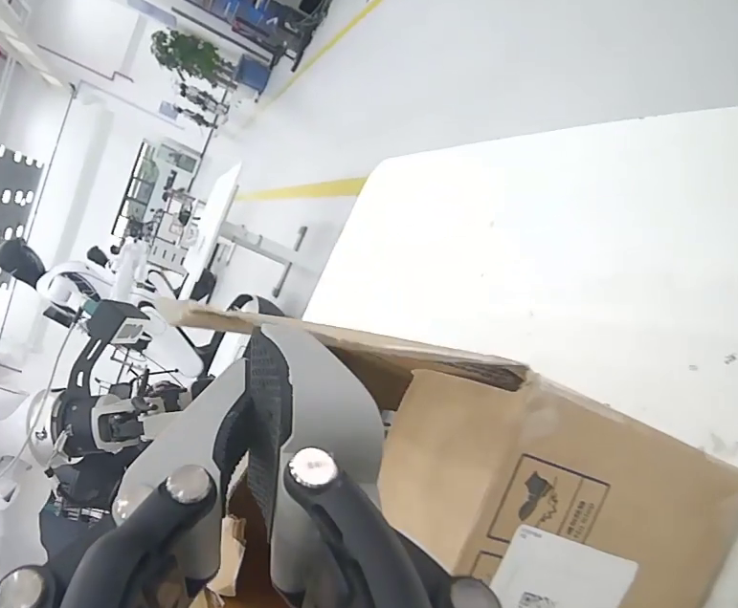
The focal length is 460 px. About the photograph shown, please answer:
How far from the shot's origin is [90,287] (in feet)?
6.226

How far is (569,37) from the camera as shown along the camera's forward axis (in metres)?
1.532

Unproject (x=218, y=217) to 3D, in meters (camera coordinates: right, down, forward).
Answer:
(-0.708, -0.405, 2.092)

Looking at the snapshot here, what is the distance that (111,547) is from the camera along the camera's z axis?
6.2 cm

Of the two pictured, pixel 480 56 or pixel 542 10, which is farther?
pixel 480 56

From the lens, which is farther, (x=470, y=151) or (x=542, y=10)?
(x=542, y=10)

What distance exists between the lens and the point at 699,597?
8.69 inches

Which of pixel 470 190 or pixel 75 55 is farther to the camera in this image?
pixel 75 55

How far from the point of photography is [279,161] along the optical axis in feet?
13.876

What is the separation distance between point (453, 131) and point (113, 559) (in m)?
1.974

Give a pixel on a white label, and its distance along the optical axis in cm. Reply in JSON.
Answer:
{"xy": [561, 588], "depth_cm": 18.3}

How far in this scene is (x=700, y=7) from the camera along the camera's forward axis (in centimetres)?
117.9

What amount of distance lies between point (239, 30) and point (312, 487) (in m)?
6.628

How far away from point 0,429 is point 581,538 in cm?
44.7

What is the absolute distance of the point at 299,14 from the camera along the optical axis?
5.032 metres

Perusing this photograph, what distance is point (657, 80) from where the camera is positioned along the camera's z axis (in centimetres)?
121.0

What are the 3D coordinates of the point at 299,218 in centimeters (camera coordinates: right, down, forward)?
(-50.1, -57.5, 317.1)

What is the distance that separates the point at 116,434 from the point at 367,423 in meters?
0.355
